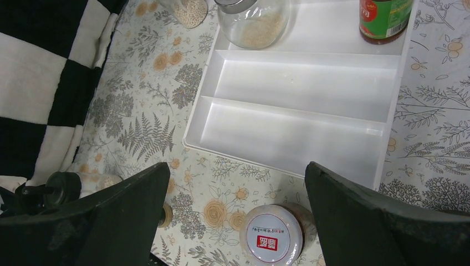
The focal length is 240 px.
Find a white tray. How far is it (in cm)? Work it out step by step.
Location: (296, 102)
Endpoints: (208, 62), (396, 102)
Size in the image = sqrt((396 - 208)^2 + (102 - 62)^2) = 192 px
Physical size ≈ 26.8 cm
Distance = focal length * physical size / size in the image = 240 * 26.8 / 192 = 33.5 cm
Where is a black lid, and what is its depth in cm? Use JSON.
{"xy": [64, 181], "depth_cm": 37.9}
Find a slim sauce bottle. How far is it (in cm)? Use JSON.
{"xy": [384, 14], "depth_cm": 25.3}
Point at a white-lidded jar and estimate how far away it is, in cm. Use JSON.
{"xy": [276, 224], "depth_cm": 22.7}
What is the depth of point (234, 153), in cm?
37.3
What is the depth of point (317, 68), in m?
0.341
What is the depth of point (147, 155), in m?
0.457
